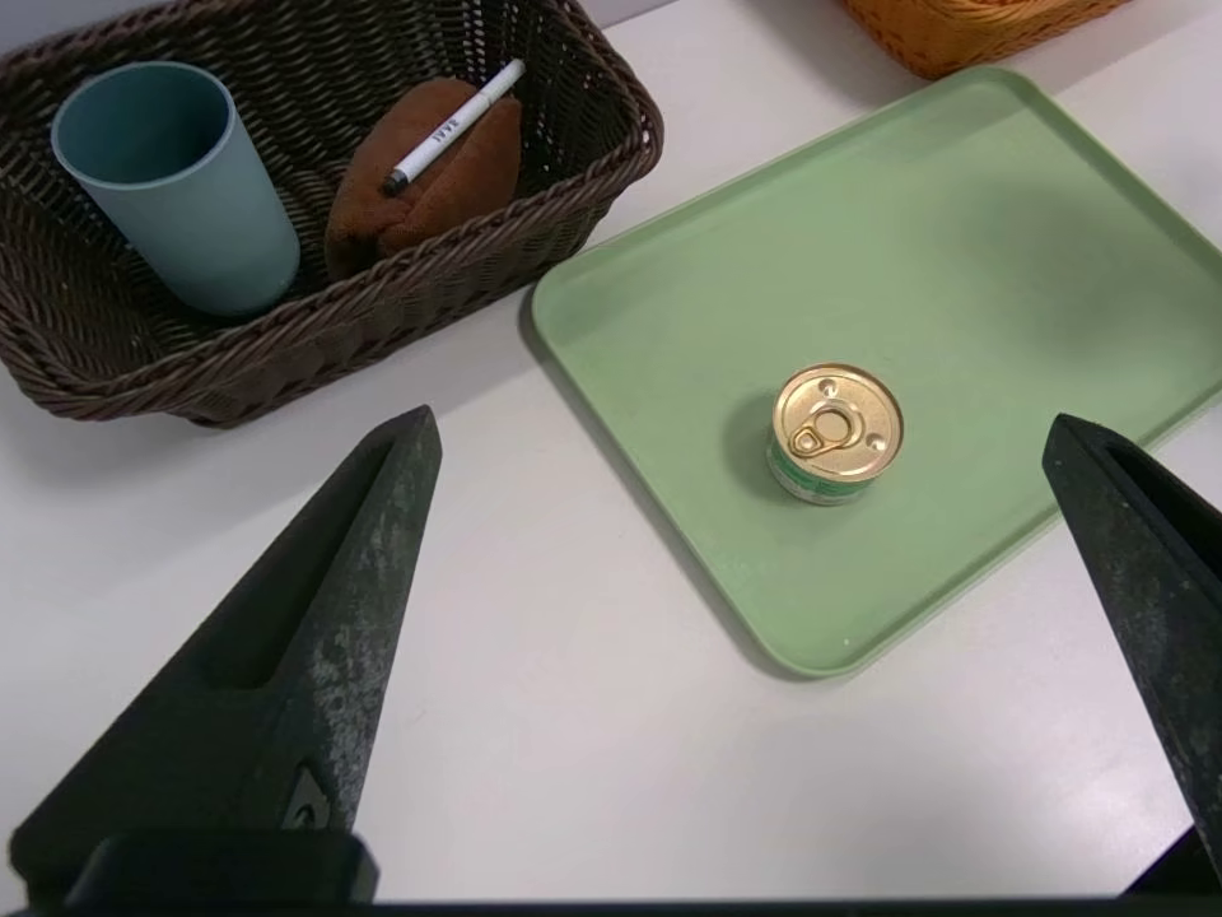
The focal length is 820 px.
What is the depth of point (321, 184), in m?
0.472
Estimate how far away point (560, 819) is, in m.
0.354
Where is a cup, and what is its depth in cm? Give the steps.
Pixel: (150, 142)
Opposite edges: (126, 238), (246, 133)
Apparent size = sqrt((246 - 126)**2 + (238 - 133)**2) = 159 px
Real size ~ 7.1 cm
Distance from the camera = focal length * real size / apparent size = 820 * 7.1 / 159 = 36.6 cm
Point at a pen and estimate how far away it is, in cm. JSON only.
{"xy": [490, 93], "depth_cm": 42.4}
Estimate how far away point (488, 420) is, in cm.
43.1
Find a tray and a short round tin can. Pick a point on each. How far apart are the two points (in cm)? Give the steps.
Tray: at (948, 252), depth ~ 49.5 cm
Short round tin can: at (835, 418), depth ~ 40.5 cm
Offset across the image ~ 13.6 cm
Depth offset = 49.5 - 40.5 = 9.0 cm
Straight-line distance = sqrt(offset across the image**2 + depth offset**2) = sqrt(13.6**2 + 9.0**2) = 16.3 cm
